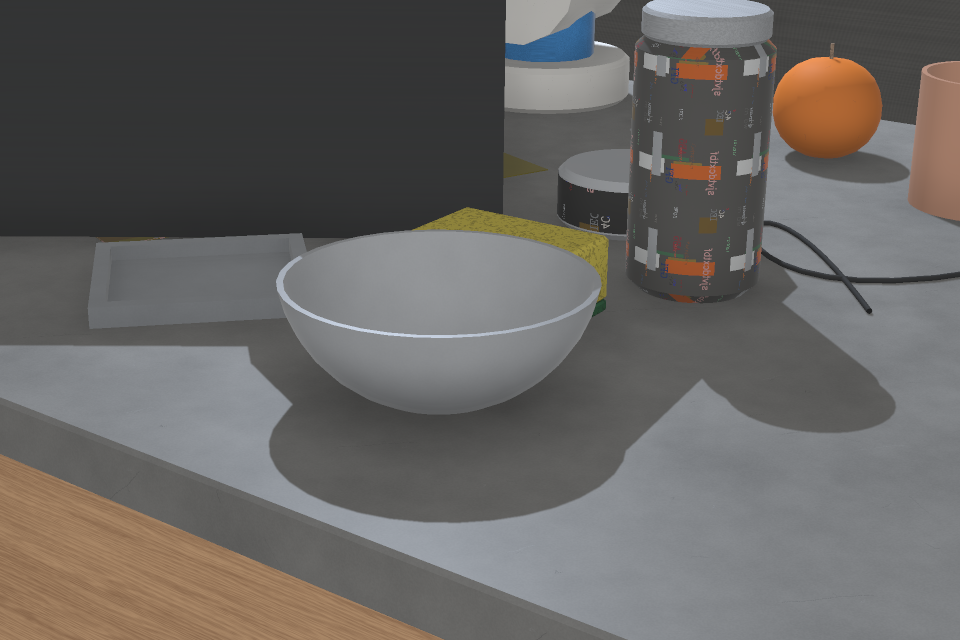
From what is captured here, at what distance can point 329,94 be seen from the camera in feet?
2.90

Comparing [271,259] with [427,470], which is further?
[271,259]

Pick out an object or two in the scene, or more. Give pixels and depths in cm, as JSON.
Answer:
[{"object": "jar", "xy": [699, 148], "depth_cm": 78.4}, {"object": "bowl", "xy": [438, 302], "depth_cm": 75.7}]

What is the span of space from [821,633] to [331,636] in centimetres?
130.4

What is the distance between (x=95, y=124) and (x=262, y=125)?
3.71 inches

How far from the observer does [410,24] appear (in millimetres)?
870

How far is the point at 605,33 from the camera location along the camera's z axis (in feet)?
5.09

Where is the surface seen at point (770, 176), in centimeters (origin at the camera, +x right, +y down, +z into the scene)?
(19.4, -9.6, 105.0)

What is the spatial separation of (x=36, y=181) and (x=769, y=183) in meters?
0.46

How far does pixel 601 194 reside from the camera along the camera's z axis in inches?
35.70

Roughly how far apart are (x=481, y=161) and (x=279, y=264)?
131mm

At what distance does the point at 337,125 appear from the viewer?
89.0 centimetres

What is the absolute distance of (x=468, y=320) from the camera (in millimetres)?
753

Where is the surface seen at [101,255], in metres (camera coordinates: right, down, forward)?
(-0.204, -0.035, 0.848)

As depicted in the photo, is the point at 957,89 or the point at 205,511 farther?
the point at 957,89

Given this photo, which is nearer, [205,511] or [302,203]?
[205,511]

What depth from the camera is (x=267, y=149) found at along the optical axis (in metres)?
0.89

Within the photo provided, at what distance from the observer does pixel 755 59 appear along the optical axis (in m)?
0.77
